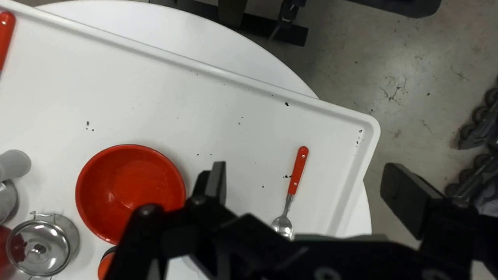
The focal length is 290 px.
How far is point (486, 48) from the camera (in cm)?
119.9
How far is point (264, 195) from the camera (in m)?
0.505
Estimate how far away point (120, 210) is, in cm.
48.5
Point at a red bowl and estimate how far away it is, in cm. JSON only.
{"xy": [130, 177], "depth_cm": 48.3}
